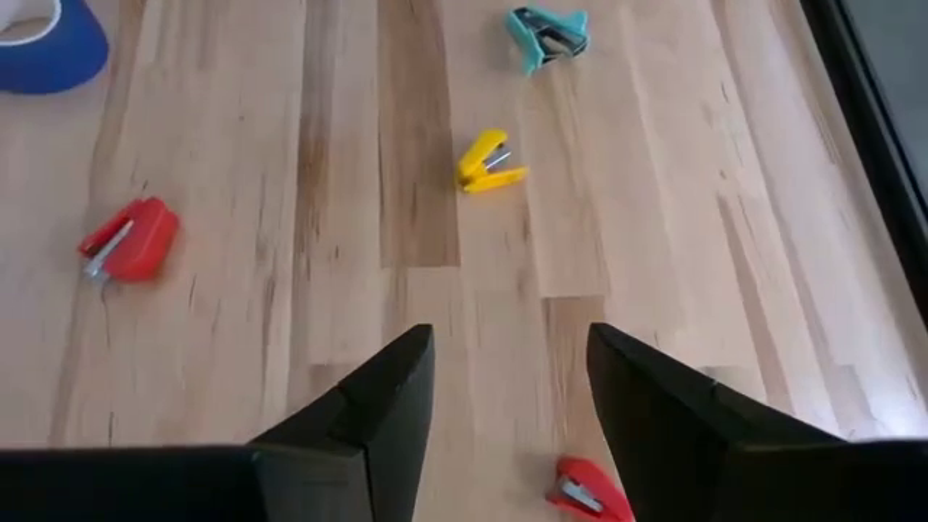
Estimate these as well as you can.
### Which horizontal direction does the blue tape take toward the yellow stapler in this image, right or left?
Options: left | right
right

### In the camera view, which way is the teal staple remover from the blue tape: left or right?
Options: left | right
right

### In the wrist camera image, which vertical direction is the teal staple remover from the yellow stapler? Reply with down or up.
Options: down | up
up

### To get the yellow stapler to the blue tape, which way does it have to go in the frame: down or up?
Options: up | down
up

